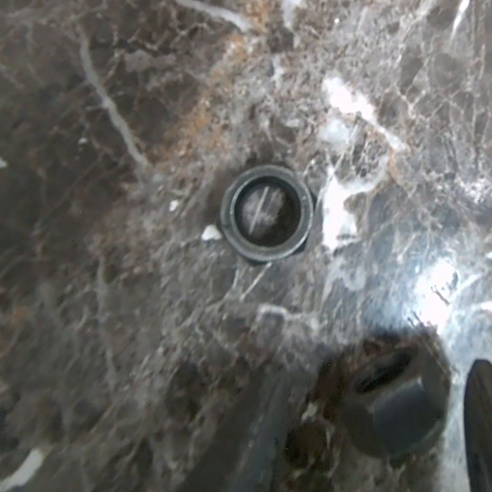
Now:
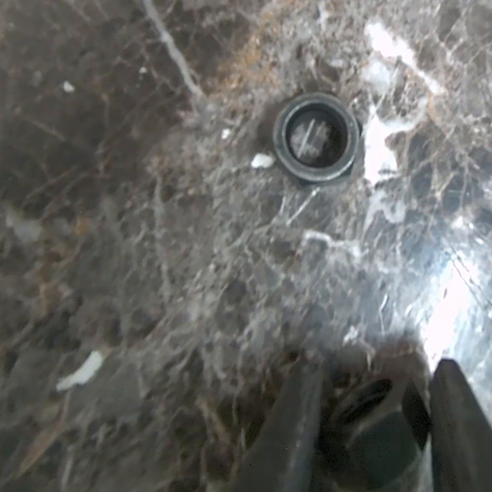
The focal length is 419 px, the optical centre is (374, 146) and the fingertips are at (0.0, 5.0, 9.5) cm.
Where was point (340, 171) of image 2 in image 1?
[293, 249]
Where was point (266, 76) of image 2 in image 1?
[217, 140]
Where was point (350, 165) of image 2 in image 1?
[304, 240]
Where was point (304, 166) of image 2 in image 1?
[254, 245]
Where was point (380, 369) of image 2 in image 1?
[340, 446]
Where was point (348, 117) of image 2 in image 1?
[300, 190]
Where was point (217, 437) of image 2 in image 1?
out of view
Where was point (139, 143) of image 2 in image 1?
[79, 221]
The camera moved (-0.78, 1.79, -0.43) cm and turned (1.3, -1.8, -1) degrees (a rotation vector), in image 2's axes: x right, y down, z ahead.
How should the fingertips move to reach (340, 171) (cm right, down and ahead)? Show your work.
Match in image 1: (293, 249)
Lens distortion: small
With the camera's turn undone = (293, 249) rotated by (-1.3, 1.8, 1) degrees = (304, 257)
Parallax in y = 257 − 171 = 86 px
Pixels from centre = 257 − 146 = 111 px
Depth = (focal length × move down − pixels from centre × move ahead) ÷ parallax = (419 × 1.79 − 111 × (-0.43)) ÷ 86 = (750.01 − (-47.73)) ÷ 86 = 797.74 ÷ 86 = 9.3 cm
Right of the camera = (x − centre x) × depth ÷ focal length = (340 − 374) × 9.3 ÷ 419 = -0.8 cm
Down from the camera = (y − centre y) × depth ÷ focal length = (171 − 146) × 9.3 ÷ 419 = 0.6 cm
Offset = (right, down, depth) − fingertips = (-0.8, 0.6, 9.3) − (0.0, 5.0, 9.5) = (-0.8, -4.4, -0.2) cm
Would the fingertips close on that exact spot? no
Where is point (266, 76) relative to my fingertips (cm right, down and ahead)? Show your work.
Match in image 1: (217, 140)
Lens distortion: small
With the camera's turn undone = (217, 140) rotated by (-1.3, 1.8, 1) degrees = (232, 147)
Parallax in y = 147 − 76 = 71 px
Pixels from centre = 147 − 146 = 1 px
Depth = (focal length × move down − pixels from centre × move ahead) ÷ parallax = (419 × 1.79 − 1 × (-0.43)) ÷ 71 = (750.01 − (-0.43)) ÷ 71 = 750.44 ÷ 71 = 10.6 cm
Right of the camera = (x − centre x) × depth ÷ focal length = (266 − 374) × 10.6 ÷ 419 = -2.7 cm
Down from the camera = (y − centre y) × depth ÷ focal length = (76 − 146) × 10.6 ÷ 419 = -1.8 cm
Offset = (right, down, depth) − fingertips = (-2.7, -1.8, 10.6) − (0.0, 5.0, 9.5) = (-2.7, -6.8, 1.1) cm
Would the fingertips close on that exact spot? no
